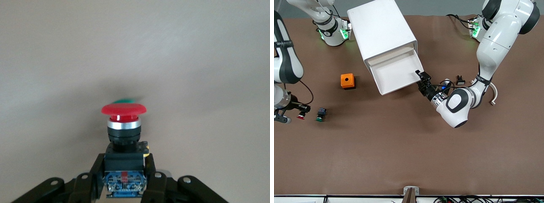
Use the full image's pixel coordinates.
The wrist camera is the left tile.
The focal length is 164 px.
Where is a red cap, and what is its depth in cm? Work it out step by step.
Position in the image: (123, 109)
Endpoints: (102, 112), (144, 112)
Span in the image = 144 − 102 = 42 px
Physical span ≈ 3.8 cm
Depth = focal length × physical span ÷ span in the image = 164 × 3.8 ÷ 42 = 14.8 cm
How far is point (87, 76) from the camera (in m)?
0.288
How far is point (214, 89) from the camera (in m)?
0.299
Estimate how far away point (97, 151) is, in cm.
31.9
